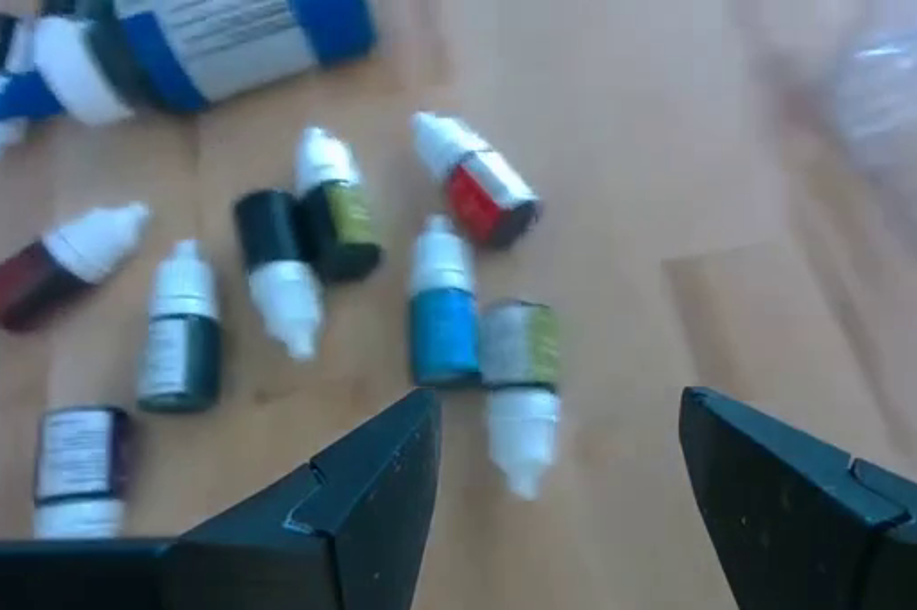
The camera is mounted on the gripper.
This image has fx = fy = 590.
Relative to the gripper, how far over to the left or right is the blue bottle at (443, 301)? 0.030 metres to the left or so.
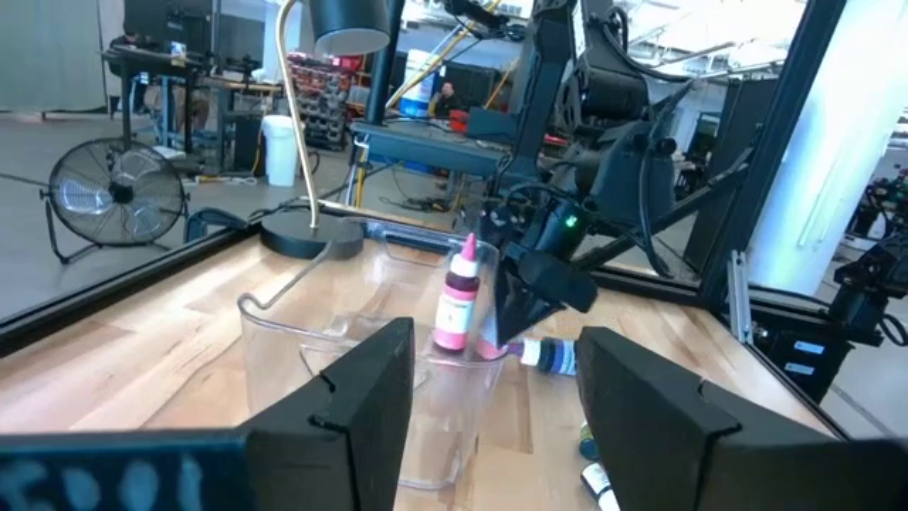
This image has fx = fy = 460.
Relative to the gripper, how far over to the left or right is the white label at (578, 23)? 0.100 metres to the right or so.
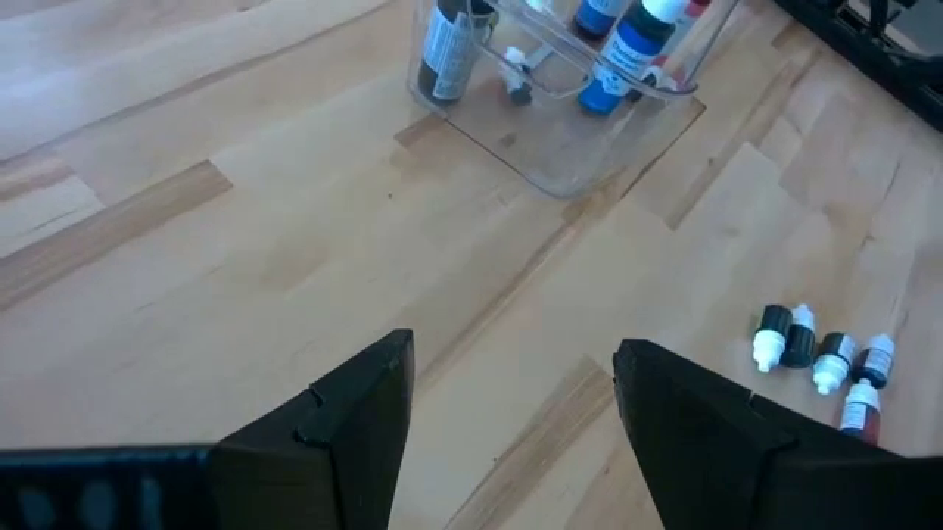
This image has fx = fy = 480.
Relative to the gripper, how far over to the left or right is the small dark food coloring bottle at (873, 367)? 0.255 metres to the right or so.
